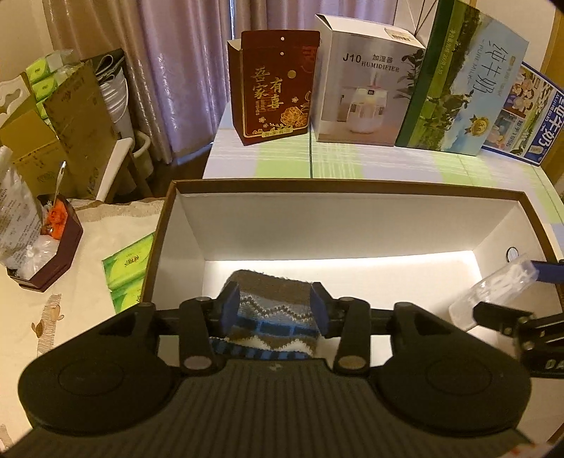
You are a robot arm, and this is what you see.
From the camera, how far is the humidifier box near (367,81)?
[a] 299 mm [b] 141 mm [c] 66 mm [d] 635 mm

[a] 299 mm

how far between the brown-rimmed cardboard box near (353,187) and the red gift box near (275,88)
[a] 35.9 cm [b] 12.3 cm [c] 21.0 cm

[c] 21.0 cm

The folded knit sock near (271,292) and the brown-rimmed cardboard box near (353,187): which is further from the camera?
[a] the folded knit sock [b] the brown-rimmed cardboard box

[a] the folded knit sock

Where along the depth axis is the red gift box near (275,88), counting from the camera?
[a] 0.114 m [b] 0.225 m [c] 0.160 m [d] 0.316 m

[d] 0.316 m

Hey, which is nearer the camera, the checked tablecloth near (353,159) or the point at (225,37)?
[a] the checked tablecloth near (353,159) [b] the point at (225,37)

[a] the checked tablecloth near (353,159)

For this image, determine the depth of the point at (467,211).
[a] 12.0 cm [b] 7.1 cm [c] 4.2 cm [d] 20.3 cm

[d] 20.3 cm

